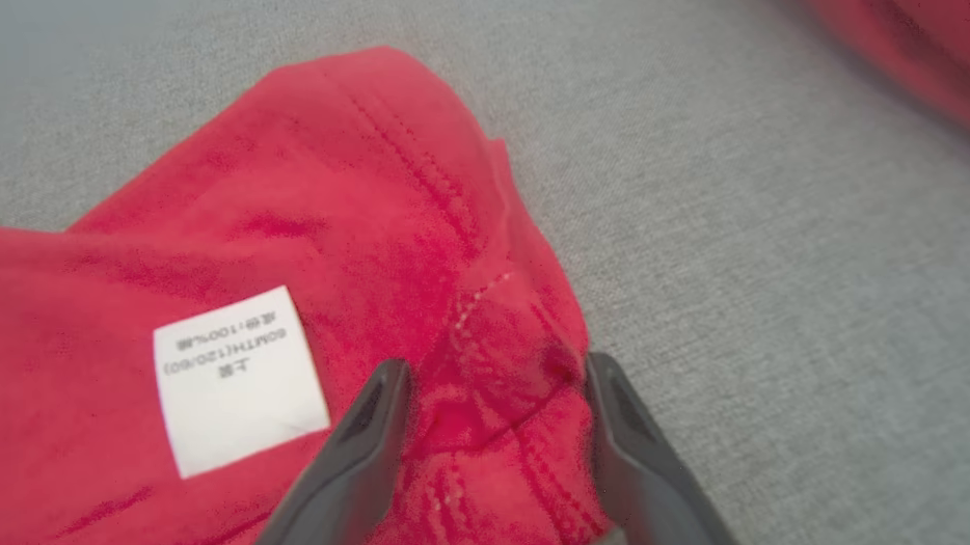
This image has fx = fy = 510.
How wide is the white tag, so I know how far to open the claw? ~29 mm
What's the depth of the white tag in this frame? ~96 mm
